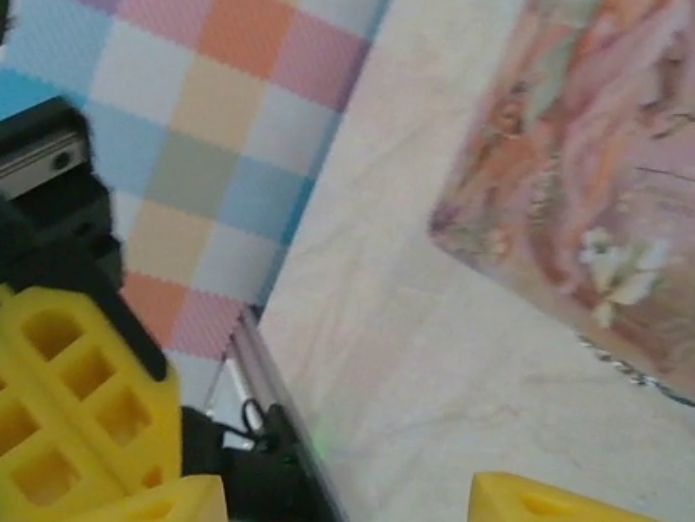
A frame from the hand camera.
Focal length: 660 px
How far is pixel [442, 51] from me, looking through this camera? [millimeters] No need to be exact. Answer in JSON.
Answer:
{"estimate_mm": 558}
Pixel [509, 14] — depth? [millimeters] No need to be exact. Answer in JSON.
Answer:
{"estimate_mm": 478}
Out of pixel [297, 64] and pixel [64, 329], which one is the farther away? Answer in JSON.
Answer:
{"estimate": "pixel [297, 64]"}
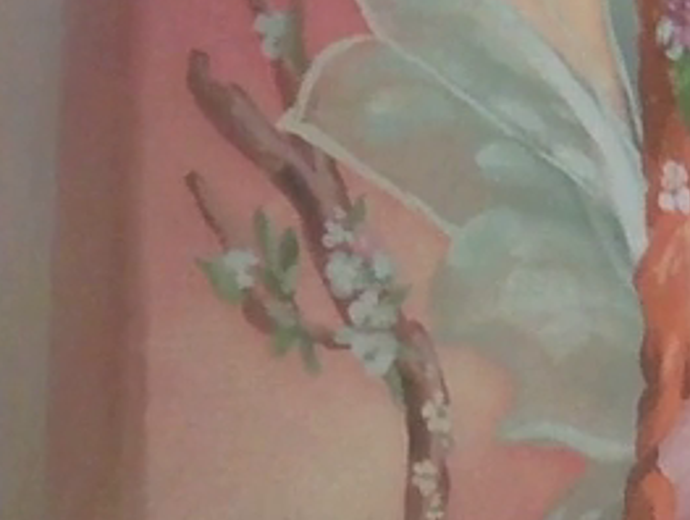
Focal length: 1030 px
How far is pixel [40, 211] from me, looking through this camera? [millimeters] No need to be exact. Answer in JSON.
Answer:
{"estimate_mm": 92}
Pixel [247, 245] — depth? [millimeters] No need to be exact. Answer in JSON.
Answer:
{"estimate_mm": 82}
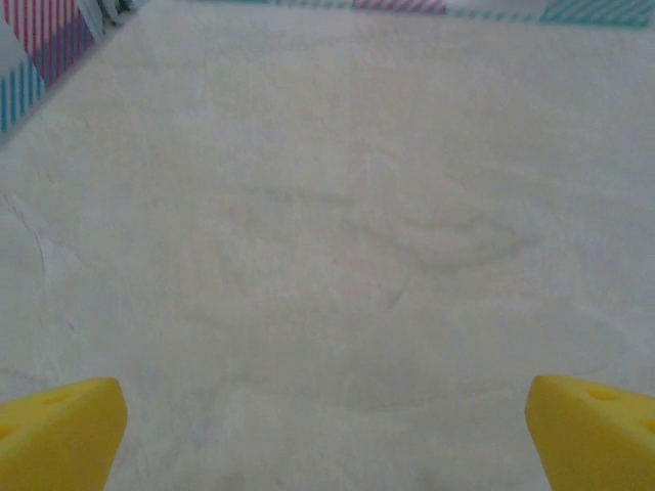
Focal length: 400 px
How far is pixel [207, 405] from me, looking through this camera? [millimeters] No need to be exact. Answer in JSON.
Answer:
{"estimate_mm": 161}
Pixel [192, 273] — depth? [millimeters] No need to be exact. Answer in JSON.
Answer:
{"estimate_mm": 198}
